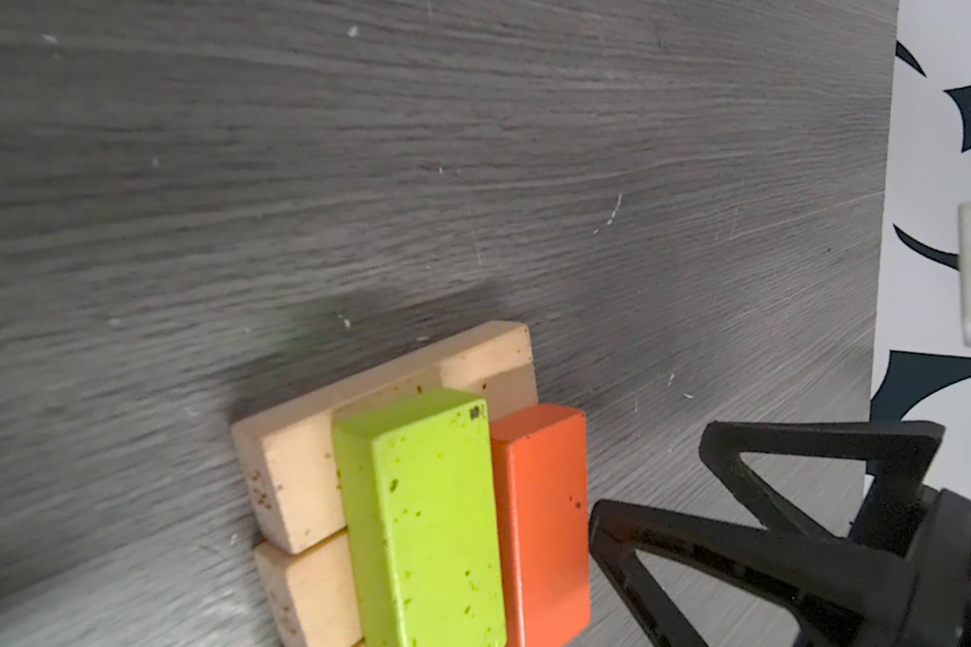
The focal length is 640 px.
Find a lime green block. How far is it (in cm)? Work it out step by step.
Location: (421, 541)
Edges: (350, 561), (499, 542)
Size in the image = √((499 - 350)² + (561 - 542)²) = 150 px
Real size ≈ 3.2 cm
Distance = focal length × real size / size in the image = 640 × 3.2 / 150 = 13.7 cm
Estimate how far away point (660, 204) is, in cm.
23.7
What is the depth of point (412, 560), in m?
0.128
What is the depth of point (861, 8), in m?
0.370
